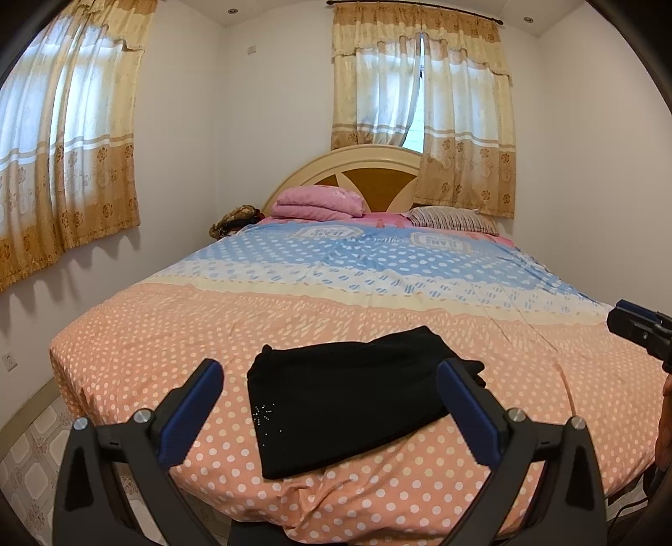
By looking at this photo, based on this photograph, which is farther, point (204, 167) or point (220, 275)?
point (204, 167)

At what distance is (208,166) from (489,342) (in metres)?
2.338

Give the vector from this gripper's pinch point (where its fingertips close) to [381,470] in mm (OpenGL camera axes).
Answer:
(55, -155, -83)

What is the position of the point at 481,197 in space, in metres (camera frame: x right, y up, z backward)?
(1.160, 0.685, -1.625)

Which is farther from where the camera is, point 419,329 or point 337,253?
point 337,253

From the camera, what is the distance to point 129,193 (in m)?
1.135

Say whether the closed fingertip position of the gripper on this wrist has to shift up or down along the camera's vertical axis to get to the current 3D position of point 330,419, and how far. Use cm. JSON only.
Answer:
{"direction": "down", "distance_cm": 11.3}

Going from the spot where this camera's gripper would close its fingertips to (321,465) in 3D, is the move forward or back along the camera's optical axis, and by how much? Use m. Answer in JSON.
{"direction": "forward", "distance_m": 0.086}

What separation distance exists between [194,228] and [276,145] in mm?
967

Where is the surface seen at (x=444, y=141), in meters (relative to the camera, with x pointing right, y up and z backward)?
(0.852, 1.068, -1.525)

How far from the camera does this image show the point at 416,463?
21.6cm

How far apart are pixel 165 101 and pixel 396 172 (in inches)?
71.48

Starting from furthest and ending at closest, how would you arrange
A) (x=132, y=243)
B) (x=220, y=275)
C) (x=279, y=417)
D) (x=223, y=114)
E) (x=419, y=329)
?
(x=223, y=114) → (x=132, y=243) → (x=220, y=275) → (x=419, y=329) → (x=279, y=417)

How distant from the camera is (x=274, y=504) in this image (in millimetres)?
183

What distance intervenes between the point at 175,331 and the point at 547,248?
2.510m

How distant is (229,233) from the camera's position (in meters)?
1.796

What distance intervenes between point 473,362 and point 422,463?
153mm

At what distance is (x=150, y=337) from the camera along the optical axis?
412 mm

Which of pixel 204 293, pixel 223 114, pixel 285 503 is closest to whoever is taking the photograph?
pixel 285 503

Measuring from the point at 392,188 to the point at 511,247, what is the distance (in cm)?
96.5

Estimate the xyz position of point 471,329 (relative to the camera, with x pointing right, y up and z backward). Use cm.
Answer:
(28.1, -8.2, -44.7)

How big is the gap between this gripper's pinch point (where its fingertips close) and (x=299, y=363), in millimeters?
205

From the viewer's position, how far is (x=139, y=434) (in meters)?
0.051

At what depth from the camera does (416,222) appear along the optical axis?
1.466m

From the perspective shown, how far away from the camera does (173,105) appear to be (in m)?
1.283

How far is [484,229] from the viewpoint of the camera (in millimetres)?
1439

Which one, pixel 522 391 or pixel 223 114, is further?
pixel 223 114
